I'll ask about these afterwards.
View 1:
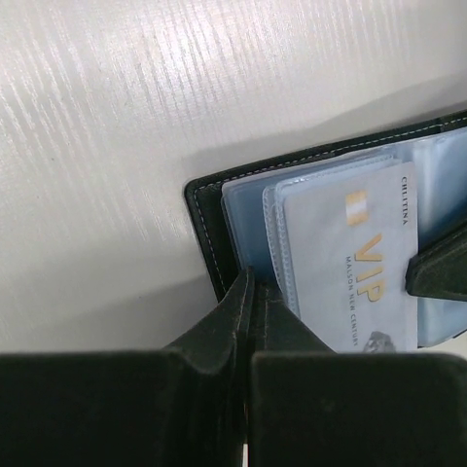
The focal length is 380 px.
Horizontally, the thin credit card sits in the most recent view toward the right.
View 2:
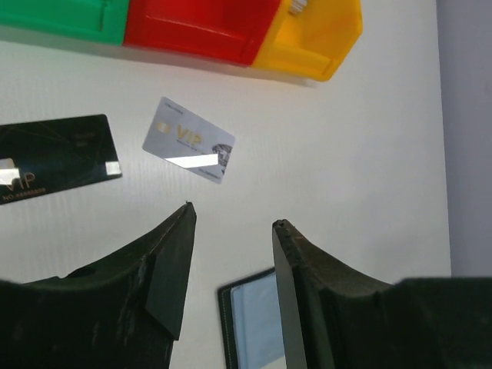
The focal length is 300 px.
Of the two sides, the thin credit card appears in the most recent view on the left.
